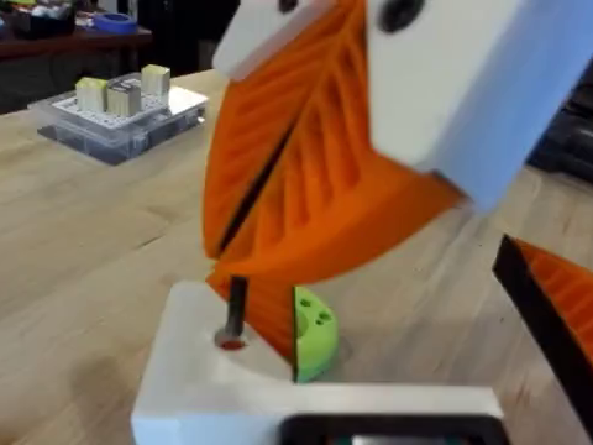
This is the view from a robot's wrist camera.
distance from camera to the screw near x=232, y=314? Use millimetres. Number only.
94
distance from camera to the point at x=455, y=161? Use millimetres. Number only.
65
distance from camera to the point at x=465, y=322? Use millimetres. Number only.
407
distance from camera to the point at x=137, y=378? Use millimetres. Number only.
301
